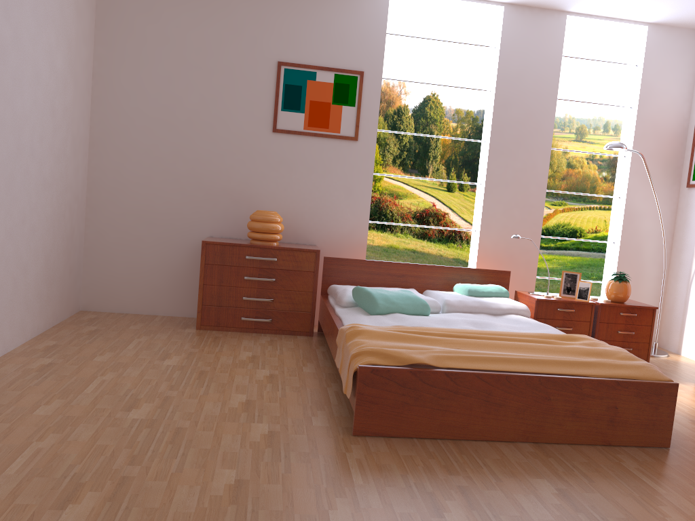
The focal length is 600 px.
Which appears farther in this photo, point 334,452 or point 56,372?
point 56,372

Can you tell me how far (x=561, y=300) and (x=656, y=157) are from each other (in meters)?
1.69

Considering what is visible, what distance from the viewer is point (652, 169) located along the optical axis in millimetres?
4889

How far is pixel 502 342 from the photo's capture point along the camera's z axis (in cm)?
296

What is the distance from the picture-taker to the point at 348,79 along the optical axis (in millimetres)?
4518

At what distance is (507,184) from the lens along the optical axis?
15.6 ft

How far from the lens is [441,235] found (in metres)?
6.86

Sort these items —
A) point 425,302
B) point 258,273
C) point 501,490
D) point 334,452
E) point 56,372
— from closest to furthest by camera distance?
1. point 501,490
2. point 334,452
3. point 56,372
4. point 425,302
5. point 258,273

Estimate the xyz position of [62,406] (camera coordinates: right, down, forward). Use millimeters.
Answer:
(-1200, 612, 2531)

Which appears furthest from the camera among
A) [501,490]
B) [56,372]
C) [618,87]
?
[618,87]

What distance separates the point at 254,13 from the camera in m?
4.39

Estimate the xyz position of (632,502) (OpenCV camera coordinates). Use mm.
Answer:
(998, 846, 2105)

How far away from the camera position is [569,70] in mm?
6617

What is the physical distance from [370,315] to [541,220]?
204 cm

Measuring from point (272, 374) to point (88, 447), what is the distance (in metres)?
1.22

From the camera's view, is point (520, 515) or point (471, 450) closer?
point (520, 515)

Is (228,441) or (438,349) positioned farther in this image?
(438,349)

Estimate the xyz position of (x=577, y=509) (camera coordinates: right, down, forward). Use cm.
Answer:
(77, 83, 202)

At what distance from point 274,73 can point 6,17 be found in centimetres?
191

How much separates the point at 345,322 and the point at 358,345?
0.59 m

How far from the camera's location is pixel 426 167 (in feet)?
22.2

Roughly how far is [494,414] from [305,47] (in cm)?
308

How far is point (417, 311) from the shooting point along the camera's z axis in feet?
12.1
